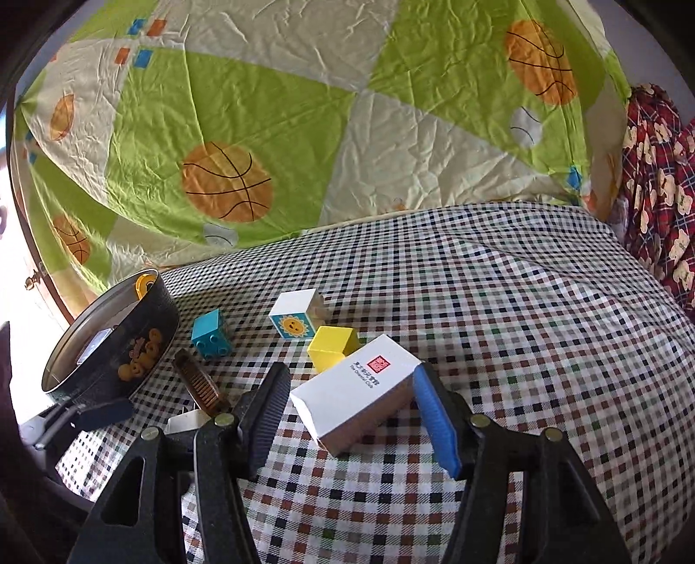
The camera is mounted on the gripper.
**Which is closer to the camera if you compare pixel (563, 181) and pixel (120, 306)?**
Pixel (563, 181).

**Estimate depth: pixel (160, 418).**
~0.180m.

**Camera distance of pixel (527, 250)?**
~0.265m.

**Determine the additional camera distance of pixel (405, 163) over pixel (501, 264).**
~0.097m.

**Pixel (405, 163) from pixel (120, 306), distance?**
~0.549m.

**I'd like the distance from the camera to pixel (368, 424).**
~0.144m.

